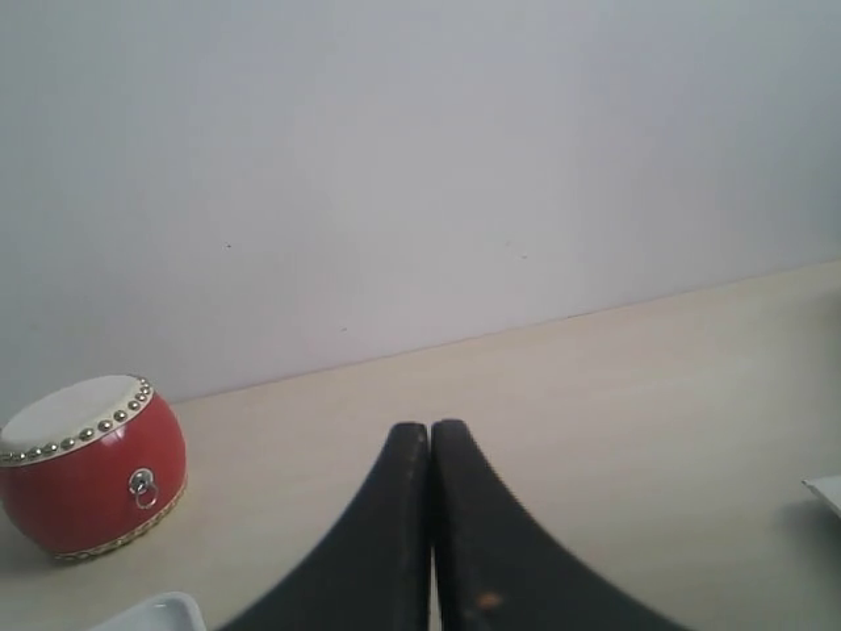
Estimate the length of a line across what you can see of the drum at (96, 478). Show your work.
Physical size ≈ 14.0 cm
Endpoints: (56, 391), (126, 541)
Apparent size = sqrt((126 - 56)^2 + (541 - 391)^2) = 166 px
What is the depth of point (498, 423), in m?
0.542
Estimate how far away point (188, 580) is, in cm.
45.3
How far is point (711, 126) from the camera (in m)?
0.633
